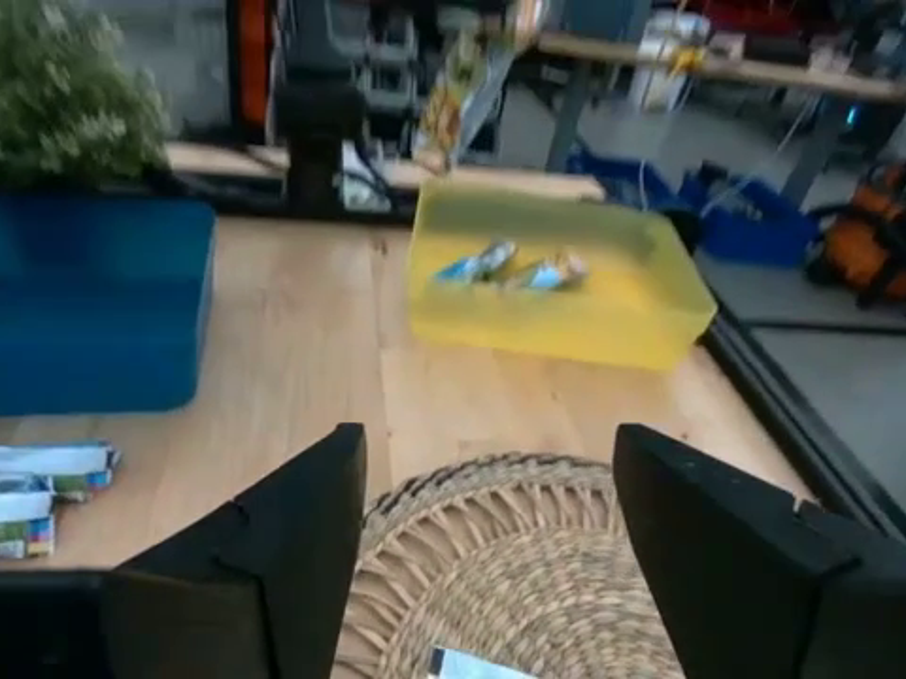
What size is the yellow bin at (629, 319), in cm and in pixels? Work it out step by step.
True size ≈ 27.3 cm
Edges: (409, 256), (711, 296)
Size in the image = √((711 - 409)² + (296 - 256)²) = 305 px
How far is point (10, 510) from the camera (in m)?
0.309
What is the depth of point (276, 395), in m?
0.435
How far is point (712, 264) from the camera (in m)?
2.560
